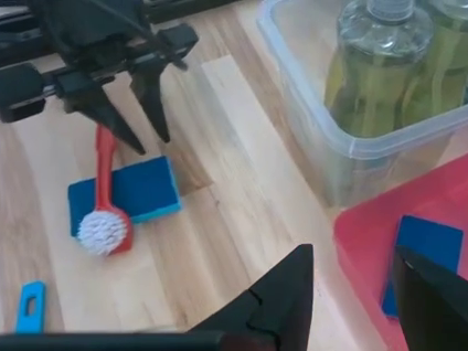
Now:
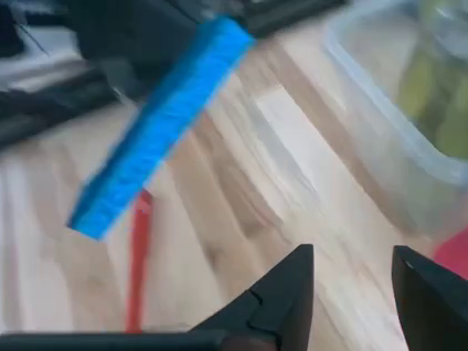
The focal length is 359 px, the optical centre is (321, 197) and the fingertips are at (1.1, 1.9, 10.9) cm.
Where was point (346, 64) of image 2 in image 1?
[276, 45]
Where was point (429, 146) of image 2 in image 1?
[336, 127]
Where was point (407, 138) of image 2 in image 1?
[319, 120]
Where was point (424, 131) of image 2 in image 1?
[334, 114]
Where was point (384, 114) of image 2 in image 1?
[303, 96]
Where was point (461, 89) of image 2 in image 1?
[368, 77]
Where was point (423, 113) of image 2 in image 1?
[337, 97]
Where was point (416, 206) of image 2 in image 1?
[332, 179]
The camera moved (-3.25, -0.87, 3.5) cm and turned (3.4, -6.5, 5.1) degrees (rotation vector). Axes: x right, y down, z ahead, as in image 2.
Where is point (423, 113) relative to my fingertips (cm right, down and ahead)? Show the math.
In image 1: (337, 97)
Lens distortion: small
Without the rotation = (337, 97) rotated by (-3.4, 6.5, -5.1) degrees = (370, 116)
Shift in x = 370 - 423 = -53 px
Pixels from centre = 370 - 321 = 49 px
Depth = (focal length * move right - pixels from centre * move ahead) / shift = (359 * (-3.25) - 49 * 3.5) / (-53) = (-1166.75 - 171.5) / (-53) = -1338.25 / (-53) = 25.2 cm
Right of the camera = (x - centre x) * depth / focal length = (423 - 321) * 25.2 / 359 = 7.2 cm
Down from the camera = (y - centre y) * depth / focal length = (113 - 197) * 25.2 / 359 = -5.9 cm
From the fingertips = (right, down, depth) - fingertips = (7.2, -5.9, 25.2) - (1.1, 1.9, 10.9) = (6.1, -7.8, 14.3) cm
Would the fingertips close on that exact spot? no
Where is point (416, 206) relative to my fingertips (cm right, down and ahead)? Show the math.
In image 1: (332, 179)
Lens distortion: small
Without the rotation = (332, 179) rotated by (-3.4, 6.5, -5.1) degrees = (372, 198)
Shift in x = 372 - 416 = -44 px
Pixels from centre = 372 - 321 = 51 px
Depth = (focal length * move right - pixels from centre * move ahead) / shift = (359 * (-3.25) - 51 * 3.5) / (-44) = (-1166.75 - 178.5) / (-44) = -1345.25 / (-44) = 30.6 cm
Right of the camera = (x - centre x) * depth / focal length = (416 - 321) * 30.6 / 359 = 8.1 cm
Down from the camera = (y - centre y) * depth / focal length = (206 - 197) * 30.6 / 359 = 0.8 cm
From the fingertips = (right, down, depth) - fingertips = (8.1, 0.8, 30.6) - (1.1, 1.9, 10.9) = (7.0, -1.1, 19.7) cm
Would the fingertips close on that exact spot? no
